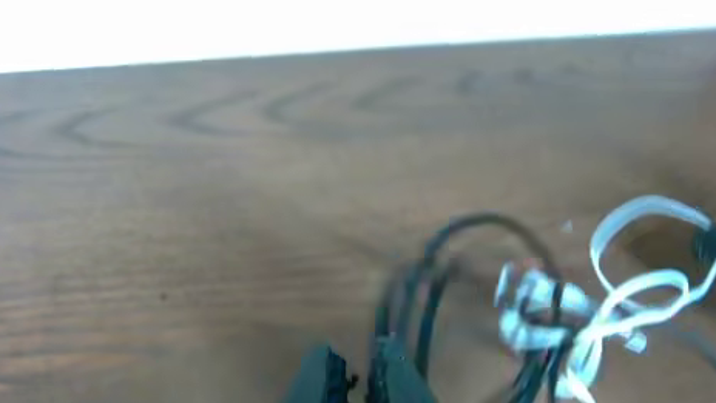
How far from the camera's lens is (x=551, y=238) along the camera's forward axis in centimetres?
48.9

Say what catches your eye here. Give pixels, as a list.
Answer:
- black cables (435,283)

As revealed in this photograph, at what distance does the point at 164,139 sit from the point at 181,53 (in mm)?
133

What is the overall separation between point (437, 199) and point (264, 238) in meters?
0.17

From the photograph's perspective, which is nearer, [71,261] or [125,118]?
[71,261]

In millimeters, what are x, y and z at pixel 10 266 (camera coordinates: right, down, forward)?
(-276, 51, 393)

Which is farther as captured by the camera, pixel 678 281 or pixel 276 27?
pixel 276 27

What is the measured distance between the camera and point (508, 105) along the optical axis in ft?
2.00

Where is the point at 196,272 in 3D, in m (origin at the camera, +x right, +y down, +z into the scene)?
(-0.133, 0.058, 0.413)

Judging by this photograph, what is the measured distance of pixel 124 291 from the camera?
394 millimetres

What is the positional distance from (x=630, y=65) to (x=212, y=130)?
1.924 ft

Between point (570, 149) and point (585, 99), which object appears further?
point (585, 99)

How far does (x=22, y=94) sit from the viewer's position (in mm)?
507

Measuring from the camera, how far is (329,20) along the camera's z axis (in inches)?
23.45

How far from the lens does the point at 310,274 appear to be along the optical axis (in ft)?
1.41

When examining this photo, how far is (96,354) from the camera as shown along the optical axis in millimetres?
362

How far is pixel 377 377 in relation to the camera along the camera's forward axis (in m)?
0.08

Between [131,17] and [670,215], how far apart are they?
0.61m
